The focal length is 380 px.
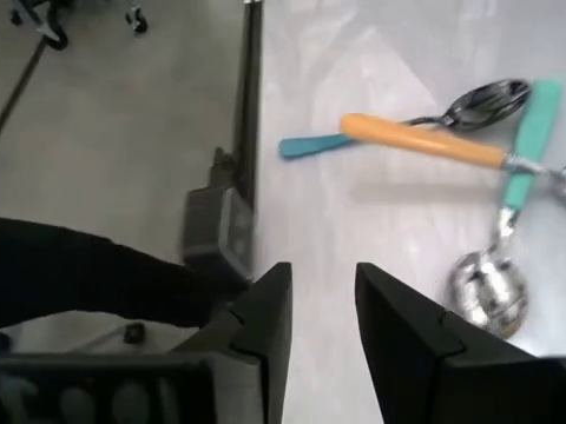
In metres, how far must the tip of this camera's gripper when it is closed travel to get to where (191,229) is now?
0.12

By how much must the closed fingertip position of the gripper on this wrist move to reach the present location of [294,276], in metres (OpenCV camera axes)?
(-0.005, 0.021, 0.130)

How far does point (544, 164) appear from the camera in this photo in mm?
241

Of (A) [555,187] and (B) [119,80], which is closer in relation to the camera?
(A) [555,187]

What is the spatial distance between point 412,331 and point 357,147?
230 mm

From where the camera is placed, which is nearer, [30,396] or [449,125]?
[30,396]

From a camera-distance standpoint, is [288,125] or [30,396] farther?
[288,125]

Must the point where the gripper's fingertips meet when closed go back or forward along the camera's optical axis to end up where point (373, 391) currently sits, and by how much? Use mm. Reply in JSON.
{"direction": "forward", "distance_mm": 84}

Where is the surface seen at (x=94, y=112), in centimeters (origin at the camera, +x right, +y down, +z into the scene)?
(-100.2, -53.1, 204.1)

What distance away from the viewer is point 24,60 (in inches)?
101.08

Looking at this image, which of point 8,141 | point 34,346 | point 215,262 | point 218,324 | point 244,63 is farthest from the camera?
point 8,141

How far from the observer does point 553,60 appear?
287 mm

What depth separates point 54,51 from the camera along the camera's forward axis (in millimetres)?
2547

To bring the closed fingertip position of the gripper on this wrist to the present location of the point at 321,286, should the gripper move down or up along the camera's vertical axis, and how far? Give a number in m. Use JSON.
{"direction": "down", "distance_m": 0.026}

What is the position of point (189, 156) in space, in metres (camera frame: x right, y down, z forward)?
(-0.410, -0.246, 1.683)

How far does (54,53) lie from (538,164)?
302.7cm

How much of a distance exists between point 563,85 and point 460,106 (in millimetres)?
83

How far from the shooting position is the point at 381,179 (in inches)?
10.40

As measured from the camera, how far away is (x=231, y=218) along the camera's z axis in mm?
213

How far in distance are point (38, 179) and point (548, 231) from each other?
2.10 m

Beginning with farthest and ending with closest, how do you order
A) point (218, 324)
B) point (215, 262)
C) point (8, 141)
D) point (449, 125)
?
1. point (8, 141)
2. point (449, 125)
3. point (215, 262)
4. point (218, 324)

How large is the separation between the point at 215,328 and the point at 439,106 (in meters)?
0.28

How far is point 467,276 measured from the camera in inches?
8.15

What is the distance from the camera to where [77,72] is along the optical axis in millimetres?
2318

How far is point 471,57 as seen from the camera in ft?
1.01

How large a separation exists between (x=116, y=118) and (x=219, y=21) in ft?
2.86

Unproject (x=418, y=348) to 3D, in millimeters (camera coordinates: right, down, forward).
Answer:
(23, 23, 65)
